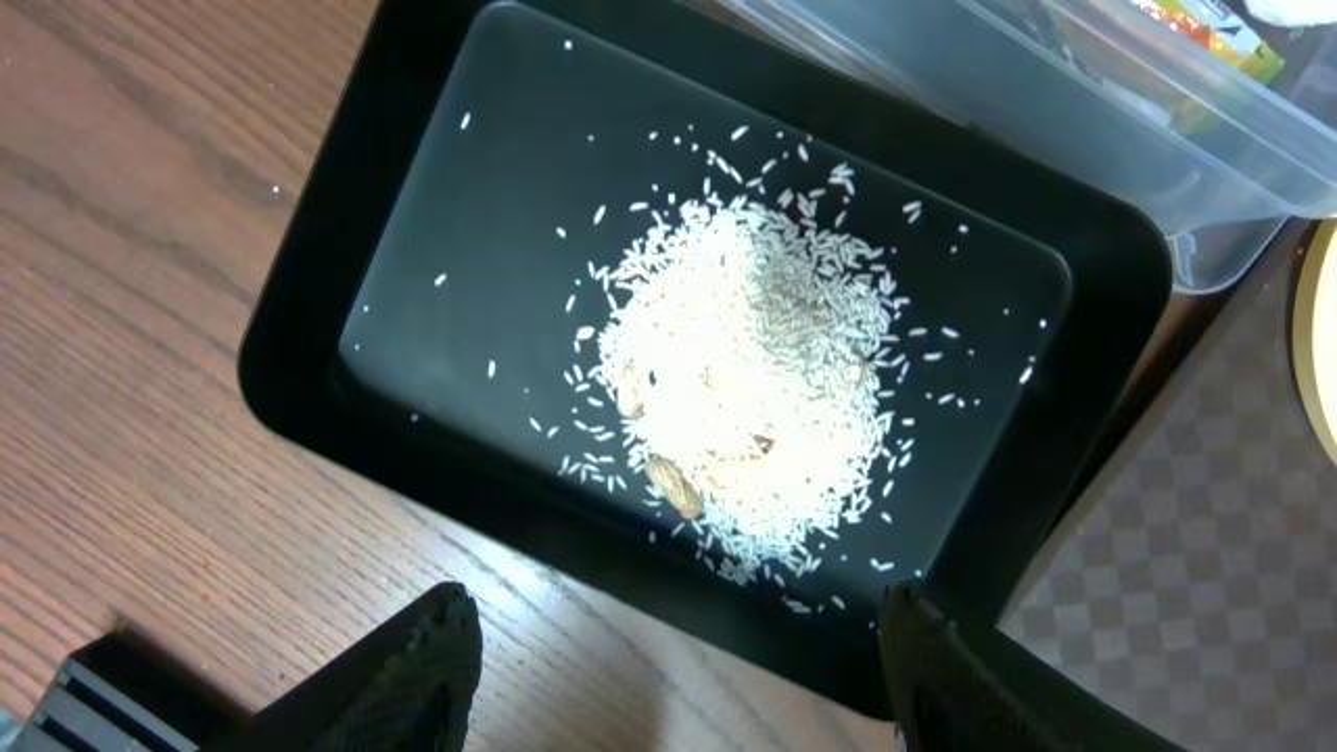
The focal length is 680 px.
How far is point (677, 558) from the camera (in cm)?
26.5
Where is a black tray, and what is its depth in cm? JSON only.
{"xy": [439, 197], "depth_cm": 26.2}
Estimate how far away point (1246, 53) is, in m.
0.223
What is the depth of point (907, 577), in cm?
26.2
